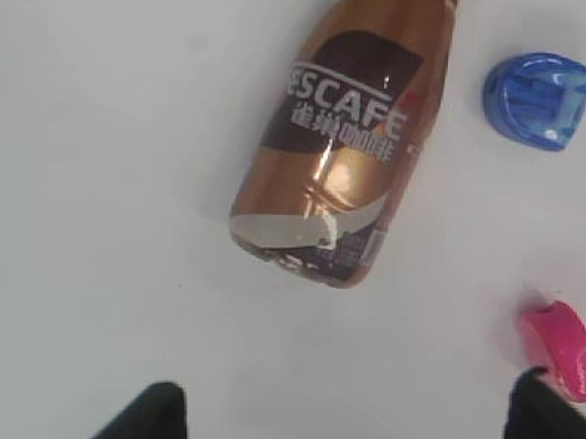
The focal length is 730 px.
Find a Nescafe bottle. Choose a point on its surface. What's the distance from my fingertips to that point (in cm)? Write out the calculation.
Where the fingertips would meet: pixel (346, 433), depth: about 12.0 cm
Nescafe bottle: pixel (347, 132), depth: about 24.7 cm
Ahead = object depth - fingertip depth = 24.7 - 12.0 = 12.7 cm
Right of the fingertips: about 0.3 cm
Down from the fingertips: about -6.8 cm
Total distance = sqrt(ahead^2 + right^2 + down^2) = sqrt(12.7^2 + 0.3^2 + (-6.8)^2) = 14.4 cm
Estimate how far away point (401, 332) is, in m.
0.321
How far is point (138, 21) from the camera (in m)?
0.285
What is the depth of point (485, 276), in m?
0.322
